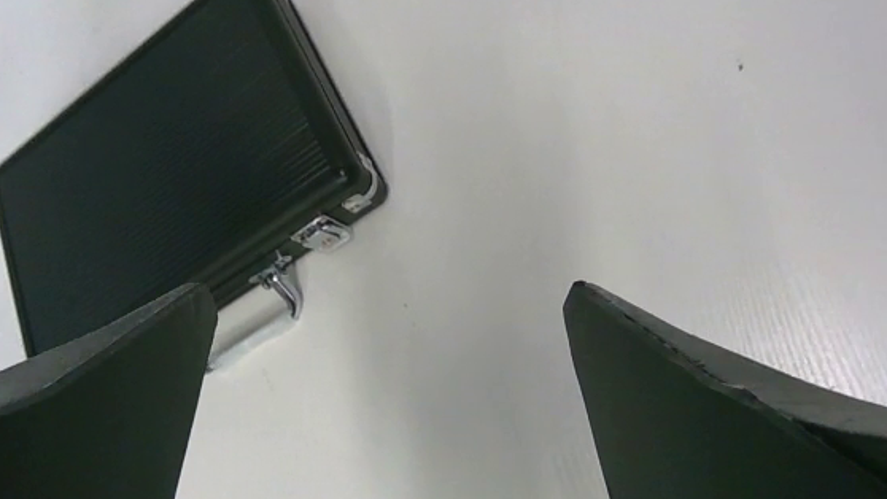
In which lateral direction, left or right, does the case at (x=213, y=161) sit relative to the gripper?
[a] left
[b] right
a
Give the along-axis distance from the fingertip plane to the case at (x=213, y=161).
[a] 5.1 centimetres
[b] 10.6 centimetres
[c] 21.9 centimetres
c
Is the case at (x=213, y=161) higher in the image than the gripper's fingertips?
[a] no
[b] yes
b
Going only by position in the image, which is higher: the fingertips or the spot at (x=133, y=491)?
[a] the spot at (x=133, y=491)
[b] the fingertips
b
